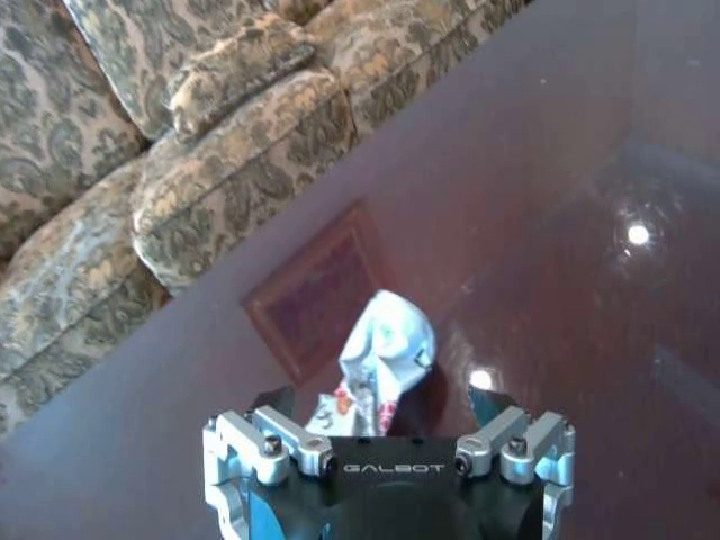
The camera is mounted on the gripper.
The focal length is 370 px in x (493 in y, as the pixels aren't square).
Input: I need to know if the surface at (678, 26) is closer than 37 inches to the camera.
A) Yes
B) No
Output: A
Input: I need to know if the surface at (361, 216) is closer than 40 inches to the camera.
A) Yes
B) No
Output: A
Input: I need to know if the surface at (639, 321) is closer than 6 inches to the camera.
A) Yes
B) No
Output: B
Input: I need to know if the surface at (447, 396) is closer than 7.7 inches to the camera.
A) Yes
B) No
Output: B
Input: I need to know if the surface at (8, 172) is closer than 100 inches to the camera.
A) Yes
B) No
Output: A
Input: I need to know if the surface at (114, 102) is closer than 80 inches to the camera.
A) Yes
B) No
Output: A
